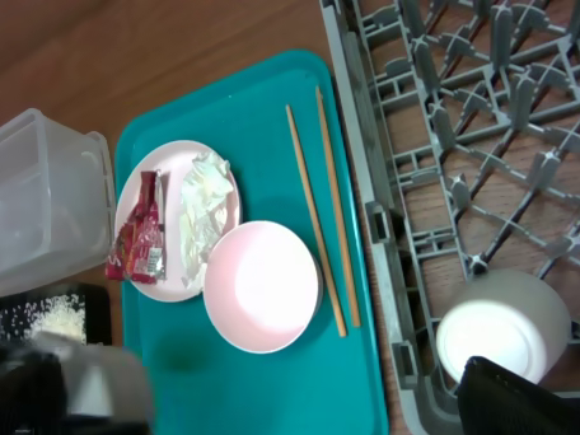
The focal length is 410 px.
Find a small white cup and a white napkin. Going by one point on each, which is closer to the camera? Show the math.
Small white cup: at (506, 324), depth ≈ 22.5 cm
White napkin: at (206, 183), depth ≈ 43.6 cm
Comparison: 22.5 < 43.6
Closer to the camera: small white cup
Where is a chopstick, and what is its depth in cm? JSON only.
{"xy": [294, 132], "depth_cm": 42.5}
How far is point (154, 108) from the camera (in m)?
0.539
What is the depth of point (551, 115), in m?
0.312
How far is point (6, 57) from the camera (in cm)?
72.9
